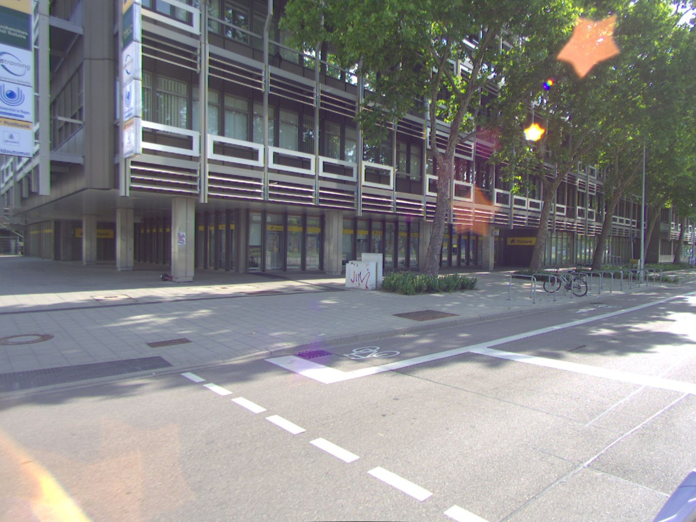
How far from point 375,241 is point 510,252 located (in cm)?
1464

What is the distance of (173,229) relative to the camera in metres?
16.3

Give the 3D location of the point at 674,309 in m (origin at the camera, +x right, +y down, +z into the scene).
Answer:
(9.48, 1.37, 12.32)

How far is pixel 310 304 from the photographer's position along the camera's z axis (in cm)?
1136

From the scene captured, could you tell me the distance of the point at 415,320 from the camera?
9408mm

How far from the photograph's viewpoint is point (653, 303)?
13921mm

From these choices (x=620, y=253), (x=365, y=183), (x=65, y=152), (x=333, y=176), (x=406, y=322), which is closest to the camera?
(x=406, y=322)

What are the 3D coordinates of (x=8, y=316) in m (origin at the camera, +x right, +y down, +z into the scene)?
(-6.97, 1.08, 9.07)

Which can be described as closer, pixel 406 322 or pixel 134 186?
pixel 406 322

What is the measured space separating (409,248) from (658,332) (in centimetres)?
2065

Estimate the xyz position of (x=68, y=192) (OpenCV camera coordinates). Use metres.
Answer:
(-10.12, -2.40, 15.91)

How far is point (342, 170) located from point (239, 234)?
5778 mm

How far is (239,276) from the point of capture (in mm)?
18477

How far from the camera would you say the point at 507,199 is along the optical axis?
31611 millimetres

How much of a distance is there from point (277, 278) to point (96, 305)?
838cm

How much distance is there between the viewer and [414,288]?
14802 mm

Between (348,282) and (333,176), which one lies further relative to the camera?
(333,176)

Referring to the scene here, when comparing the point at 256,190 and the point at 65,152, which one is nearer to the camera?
the point at 65,152

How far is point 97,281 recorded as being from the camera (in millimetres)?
16079

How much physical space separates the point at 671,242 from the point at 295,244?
58407 mm

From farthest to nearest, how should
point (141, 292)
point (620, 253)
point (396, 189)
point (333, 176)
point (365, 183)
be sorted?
point (620, 253) > point (396, 189) > point (365, 183) > point (333, 176) > point (141, 292)

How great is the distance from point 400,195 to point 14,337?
17493 mm

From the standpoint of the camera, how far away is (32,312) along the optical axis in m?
9.44
